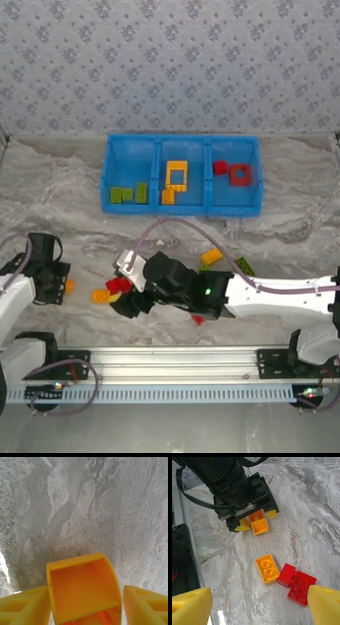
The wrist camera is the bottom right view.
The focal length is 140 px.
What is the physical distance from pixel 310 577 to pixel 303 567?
0.037 meters

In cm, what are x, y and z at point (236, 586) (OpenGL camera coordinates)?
(-3.8, -8.6, -26.0)

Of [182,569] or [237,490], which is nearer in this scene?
[237,490]

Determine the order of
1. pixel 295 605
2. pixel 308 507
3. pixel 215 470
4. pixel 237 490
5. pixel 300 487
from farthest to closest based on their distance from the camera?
1. pixel 300 487
2. pixel 308 507
3. pixel 295 605
4. pixel 237 490
5. pixel 215 470

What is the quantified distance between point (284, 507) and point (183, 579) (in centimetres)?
28.2

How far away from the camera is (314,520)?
316 millimetres

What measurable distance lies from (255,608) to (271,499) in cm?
18.9

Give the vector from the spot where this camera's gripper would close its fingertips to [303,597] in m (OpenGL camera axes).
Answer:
(0.072, -0.053, -0.120)

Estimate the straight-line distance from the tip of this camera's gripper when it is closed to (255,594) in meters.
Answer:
0.166

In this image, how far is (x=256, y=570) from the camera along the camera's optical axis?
27.1cm

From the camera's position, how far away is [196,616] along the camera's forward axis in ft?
0.238

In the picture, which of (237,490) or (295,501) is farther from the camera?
(295,501)

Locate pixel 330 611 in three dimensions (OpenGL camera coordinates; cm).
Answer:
(3.7, -3.5, -6.6)

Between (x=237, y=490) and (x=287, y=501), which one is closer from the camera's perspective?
(x=237, y=490)

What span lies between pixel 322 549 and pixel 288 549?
0.067 m

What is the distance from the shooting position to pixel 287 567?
0.763ft

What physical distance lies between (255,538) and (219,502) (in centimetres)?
11.1

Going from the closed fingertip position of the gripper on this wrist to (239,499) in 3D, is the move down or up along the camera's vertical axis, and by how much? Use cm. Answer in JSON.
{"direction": "up", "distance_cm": 10.0}

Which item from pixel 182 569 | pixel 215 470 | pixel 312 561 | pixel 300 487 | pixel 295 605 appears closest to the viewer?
pixel 215 470

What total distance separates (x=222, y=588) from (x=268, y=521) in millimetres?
181

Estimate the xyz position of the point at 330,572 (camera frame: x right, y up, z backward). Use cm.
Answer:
(13.9, -5.8, -24.8)

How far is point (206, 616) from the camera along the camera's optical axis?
0.085 m

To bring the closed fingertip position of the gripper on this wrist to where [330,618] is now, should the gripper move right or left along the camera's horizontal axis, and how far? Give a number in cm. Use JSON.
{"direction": "right", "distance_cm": 3.4}

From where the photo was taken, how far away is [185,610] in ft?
0.208

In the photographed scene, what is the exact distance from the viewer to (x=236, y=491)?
0.198 meters

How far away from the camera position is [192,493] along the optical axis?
1.433ft

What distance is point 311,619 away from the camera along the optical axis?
0.214 meters
